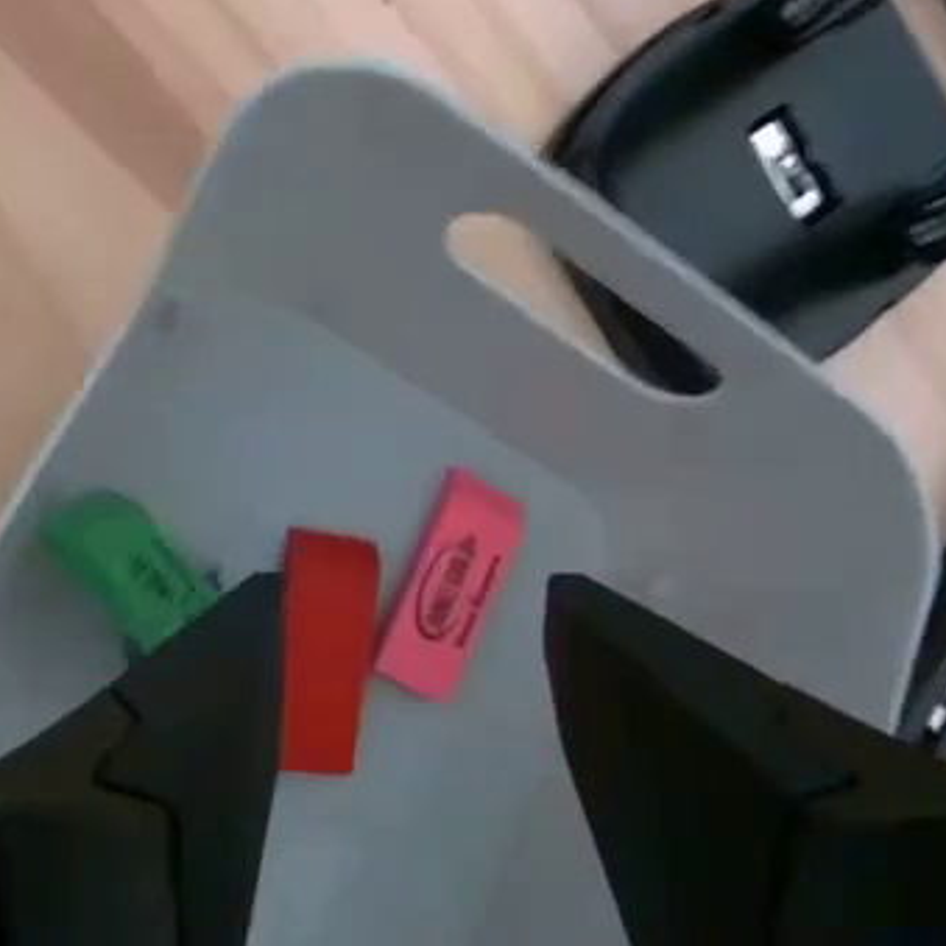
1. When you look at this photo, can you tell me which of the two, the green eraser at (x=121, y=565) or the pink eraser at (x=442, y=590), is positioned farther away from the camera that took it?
pink eraser
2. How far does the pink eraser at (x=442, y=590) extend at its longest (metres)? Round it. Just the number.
0.05
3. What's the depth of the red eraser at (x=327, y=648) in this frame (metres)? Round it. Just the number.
0.18
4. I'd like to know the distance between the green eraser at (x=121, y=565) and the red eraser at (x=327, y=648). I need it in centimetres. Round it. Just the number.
5
